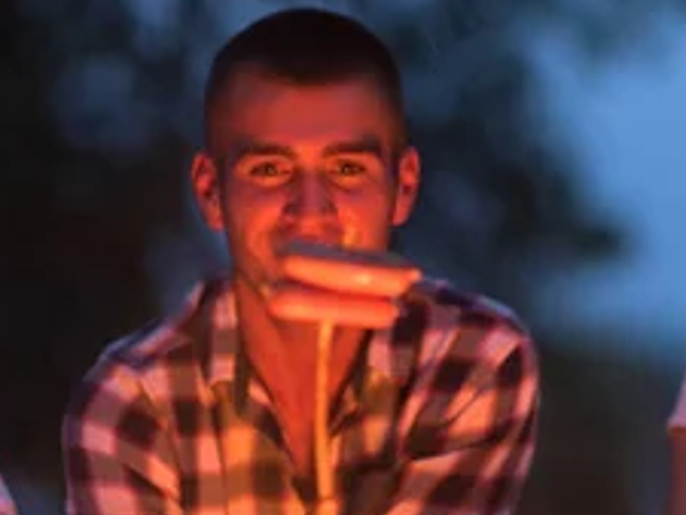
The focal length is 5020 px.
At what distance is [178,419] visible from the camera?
299 inches

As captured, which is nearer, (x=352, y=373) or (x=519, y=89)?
(x=352, y=373)

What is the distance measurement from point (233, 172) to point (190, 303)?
282mm

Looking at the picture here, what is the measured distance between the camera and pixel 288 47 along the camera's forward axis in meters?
7.71

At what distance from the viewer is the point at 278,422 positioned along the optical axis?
7.66m

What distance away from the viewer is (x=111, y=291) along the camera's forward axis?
543 inches

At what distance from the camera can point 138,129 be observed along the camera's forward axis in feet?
45.2

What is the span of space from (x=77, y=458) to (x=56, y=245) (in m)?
6.09

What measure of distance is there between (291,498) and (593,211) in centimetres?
630

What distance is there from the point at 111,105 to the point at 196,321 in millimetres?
5949

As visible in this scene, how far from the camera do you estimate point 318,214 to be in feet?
24.3

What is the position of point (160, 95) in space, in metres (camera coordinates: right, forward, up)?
(-0.50, 13.70, 0.44)

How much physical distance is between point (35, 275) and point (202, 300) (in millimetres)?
5701

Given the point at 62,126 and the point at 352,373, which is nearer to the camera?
the point at 352,373

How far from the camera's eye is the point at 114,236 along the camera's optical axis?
45.1ft

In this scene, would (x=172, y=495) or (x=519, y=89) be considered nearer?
(x=172, y=495)

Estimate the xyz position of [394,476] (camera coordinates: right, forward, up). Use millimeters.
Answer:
(78, 7567, -330)

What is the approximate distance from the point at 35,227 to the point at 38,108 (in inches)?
12.7

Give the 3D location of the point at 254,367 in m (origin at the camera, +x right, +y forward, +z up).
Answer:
(-0.14, 7.68, -0.17)

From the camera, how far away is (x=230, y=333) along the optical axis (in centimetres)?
768

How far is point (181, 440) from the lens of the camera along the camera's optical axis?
7.59 meters
